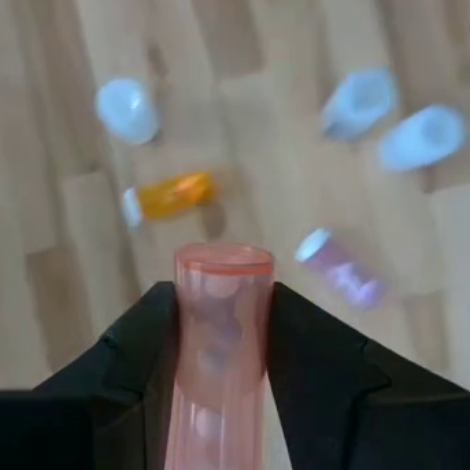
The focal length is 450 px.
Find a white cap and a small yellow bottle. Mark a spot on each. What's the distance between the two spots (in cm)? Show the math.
White cap: pixel (124, 104), depth ≈ 28.5 cm
Small yellow bottle: pixel (154, 202), depth ≈ 32.9 cm
Offset in the image plane ≈ 6.2 cm
Depth offset = 32.9 - 28.5 = 4.4 cm
Distance = √(offset in the image plane² + depth offset²) = √(6.2² + 4.4²) = 7.6 cm
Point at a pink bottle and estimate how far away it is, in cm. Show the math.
Pixel: (322, 252)
Edge pixels: (305, 238), (380, 300)
Apparent span = √((380 - 305)² + (300 - 238)²) = 97 px
Physical span ≈ 7.2 cm
Depth = focal length × physical span / apparent span = 450 × 7.2 / 97 = 33.4 cm
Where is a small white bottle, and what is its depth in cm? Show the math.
Pixel: (362, 102)
Edge pixels: (341, 83), (374, 123)
Apparent span = √((374 - 341)² + (123 - 83)²) = 52 px
Physical span ≈ 3.3 cm
Depth = focal length × physical span / apparent span = 450 × 3.3 / 52 = 28.6 cm
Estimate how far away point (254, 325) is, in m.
0.094
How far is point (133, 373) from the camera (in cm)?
6.3
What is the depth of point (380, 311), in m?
0.327
